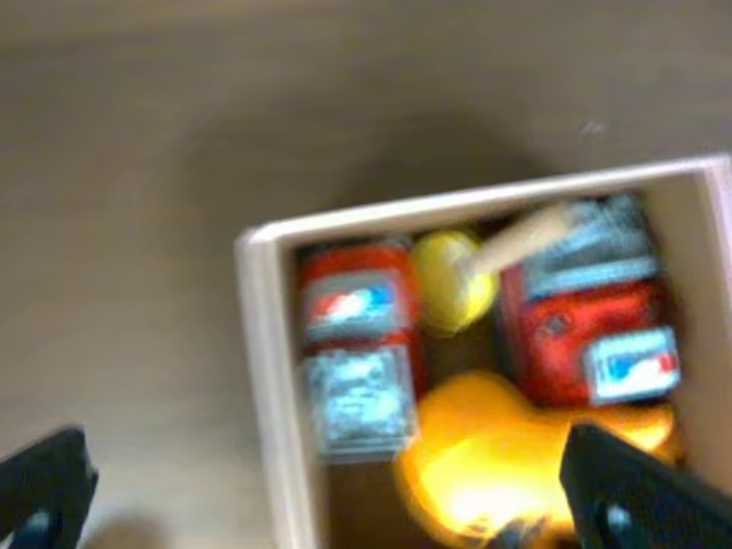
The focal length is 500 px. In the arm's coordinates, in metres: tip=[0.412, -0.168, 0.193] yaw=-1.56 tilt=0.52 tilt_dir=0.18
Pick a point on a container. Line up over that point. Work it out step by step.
Container: at (725, 395)
Spot straight below the gripper: (356, 370)
Gap right in the image ≈ 0.154 m
Gap up in the image ≈ -0.008 m
Image right, in the arm's axes = (cos(yaw), sin(yaw)) = (cos(-1.56), sin(-1.56)) = (0.011, -1.000)
Image up, in the arm's axes = (-sin(yaw), cos(yaw)) = (1.000, 0.011)
Move = gap right * image right + gap up * image up = 0.154 * (0.011, -1.000) + (-0.008) * (1.000, 0.011) = (-0.006, -0.154) m
New position = tip + move = (0.412, -0.168) + (-0.006, -0.154) = (0.406, -0.322) m
Distance to move = sqrt((-0.006)^2 + (-0.154)^2) = 0.154 m
Already lined up (within 0.02 m)? 0.154 >= 0.02, so no
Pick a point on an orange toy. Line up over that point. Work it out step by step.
Orange toy: at (478, 467)
Spot straight below the gripper: (356, 370)
Gap right in the image ≈ 0.051 m
Gap up in the image ≈ -0.037 m
Image right, in the arm's axes = (cos(yaw), sin(yaw)) = (cos(-1.56), sin(-1.56)) = (0.011, -1.000)
Image up, in the arm's axes = (-sin(yaw), cos(yaw)) = (1.000, 0.011)
Move = gap right * image right + gap up * image up = 0.051 * (0.011, -1.000) + (-0.037) * (1.000, 0.011) = (-0.036, -0.051) m
New position = tip + move = (0.412, -0.168) + (-0.036, -0.051) = (0.376, -0.219) m
Distance to move = sqrt((-0.036)^2 + (-0.051)^2) = 0.062 m
Already lined up (within 0.02 m)? 0.062 >= 0.02, so no
